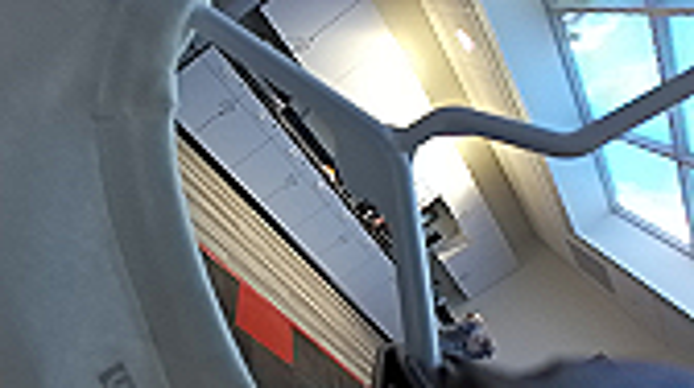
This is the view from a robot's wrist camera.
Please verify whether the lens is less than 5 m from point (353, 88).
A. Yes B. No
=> A
